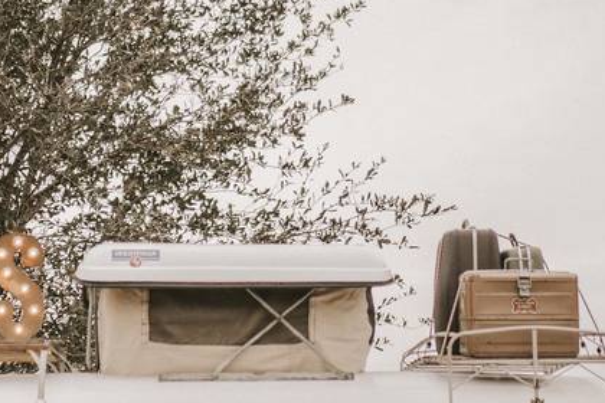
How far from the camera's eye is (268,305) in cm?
576

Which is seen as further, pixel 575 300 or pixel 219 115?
pixel 219 115

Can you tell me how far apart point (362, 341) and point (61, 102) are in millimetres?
4503

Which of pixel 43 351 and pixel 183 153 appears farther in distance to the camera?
pixel 183 153

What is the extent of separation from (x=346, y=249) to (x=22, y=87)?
15.6ft

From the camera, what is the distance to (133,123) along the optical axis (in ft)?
33.2

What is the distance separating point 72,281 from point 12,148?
1.25m

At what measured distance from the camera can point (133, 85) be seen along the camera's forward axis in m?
9.83

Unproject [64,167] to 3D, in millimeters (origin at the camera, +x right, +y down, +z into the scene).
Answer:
(-2065, -294, 9976)

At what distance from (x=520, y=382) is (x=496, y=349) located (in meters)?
0.20

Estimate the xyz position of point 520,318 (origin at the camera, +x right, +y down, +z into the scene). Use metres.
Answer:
(1.08, 0.59, 5.84)

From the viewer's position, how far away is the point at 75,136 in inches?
388

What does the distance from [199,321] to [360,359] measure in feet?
2.72

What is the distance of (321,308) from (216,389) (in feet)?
2.23

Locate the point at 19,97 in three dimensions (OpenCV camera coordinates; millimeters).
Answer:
(-2317, -856, 9434)

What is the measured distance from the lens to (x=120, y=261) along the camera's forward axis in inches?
221

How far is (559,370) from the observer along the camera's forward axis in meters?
5.76

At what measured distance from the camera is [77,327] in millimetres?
9566

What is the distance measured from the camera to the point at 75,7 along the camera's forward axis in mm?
10070

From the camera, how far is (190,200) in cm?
1020

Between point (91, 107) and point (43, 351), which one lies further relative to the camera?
point (91, 107)
